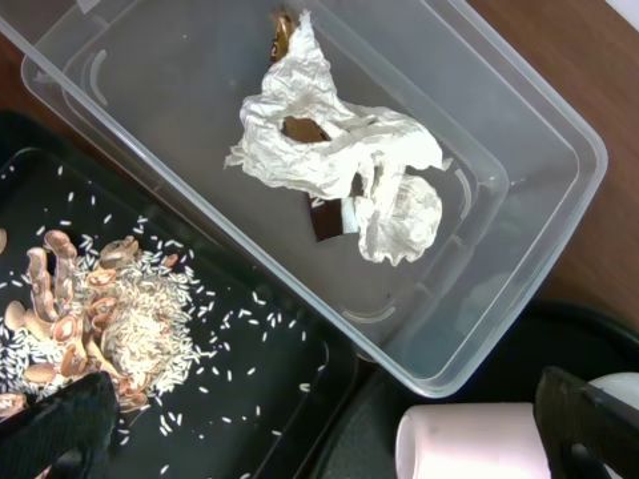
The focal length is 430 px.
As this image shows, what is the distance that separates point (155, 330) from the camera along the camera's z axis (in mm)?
280

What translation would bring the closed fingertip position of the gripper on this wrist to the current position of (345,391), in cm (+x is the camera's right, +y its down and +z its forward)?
(1.7, 7.3, 20.7)

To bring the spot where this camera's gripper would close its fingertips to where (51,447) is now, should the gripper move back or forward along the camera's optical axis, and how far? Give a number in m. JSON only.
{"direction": "back", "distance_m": 0.021}

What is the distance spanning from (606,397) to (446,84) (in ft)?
0.899

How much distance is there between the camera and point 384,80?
34.0 centimetres

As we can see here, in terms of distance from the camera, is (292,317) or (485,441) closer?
(485,441)

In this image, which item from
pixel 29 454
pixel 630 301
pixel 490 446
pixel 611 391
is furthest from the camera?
pixel 630 301

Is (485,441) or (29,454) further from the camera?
(485,441)

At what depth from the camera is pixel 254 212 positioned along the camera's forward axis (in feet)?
1.011

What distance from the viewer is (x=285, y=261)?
1.008ft

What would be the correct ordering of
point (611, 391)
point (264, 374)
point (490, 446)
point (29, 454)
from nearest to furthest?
point (29, 454) → point (490, 446) → point (264, 374) → point (611, 391)

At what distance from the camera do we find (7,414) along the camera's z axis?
259 mm

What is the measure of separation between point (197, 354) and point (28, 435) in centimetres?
22.7

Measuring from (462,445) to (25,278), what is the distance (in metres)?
0.292

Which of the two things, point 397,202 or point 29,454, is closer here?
point 29,454

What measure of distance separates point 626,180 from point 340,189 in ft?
0.947

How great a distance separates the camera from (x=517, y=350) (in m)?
0.335

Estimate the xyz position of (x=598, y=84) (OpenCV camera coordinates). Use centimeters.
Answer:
(25.9, -14.4, 39.3)

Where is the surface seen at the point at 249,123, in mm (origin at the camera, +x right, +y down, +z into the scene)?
(-46, -77, 286)

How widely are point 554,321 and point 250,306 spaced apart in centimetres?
24.1

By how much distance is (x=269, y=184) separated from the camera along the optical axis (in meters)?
0.298

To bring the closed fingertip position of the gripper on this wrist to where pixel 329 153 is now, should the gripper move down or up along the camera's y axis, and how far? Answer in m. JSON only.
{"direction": "up", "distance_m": 0.087}

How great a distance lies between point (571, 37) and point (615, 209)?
16.4cm

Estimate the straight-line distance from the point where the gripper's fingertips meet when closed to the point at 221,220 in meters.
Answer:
0.130

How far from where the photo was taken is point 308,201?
0.311m

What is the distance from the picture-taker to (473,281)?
0.284m

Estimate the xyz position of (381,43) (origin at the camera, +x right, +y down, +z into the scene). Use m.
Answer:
(0.047, -0.149, 0.326)
